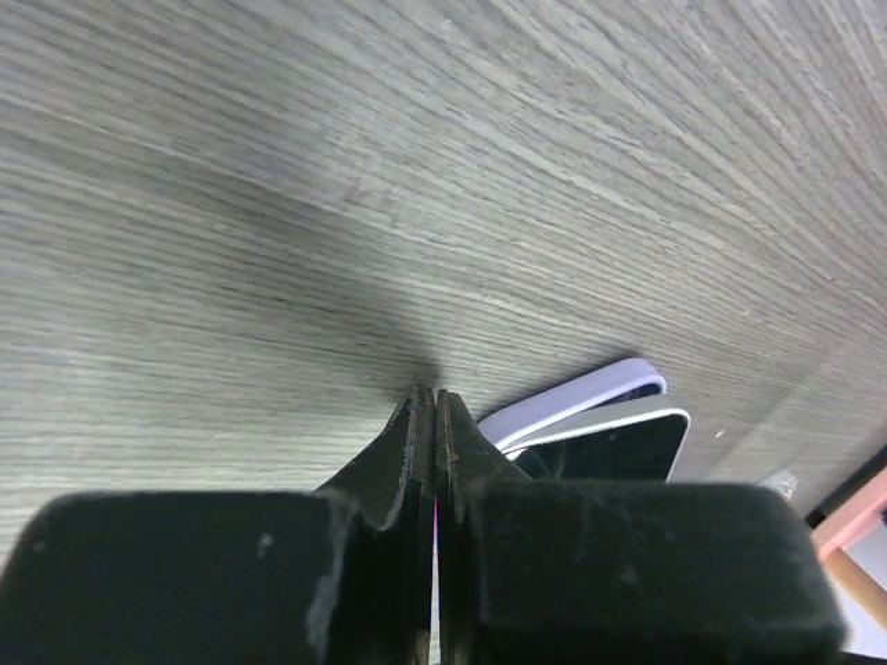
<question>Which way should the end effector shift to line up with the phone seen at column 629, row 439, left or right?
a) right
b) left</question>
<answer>a</answer>
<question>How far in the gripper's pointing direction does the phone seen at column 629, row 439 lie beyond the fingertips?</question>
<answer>0.007 m</answer>
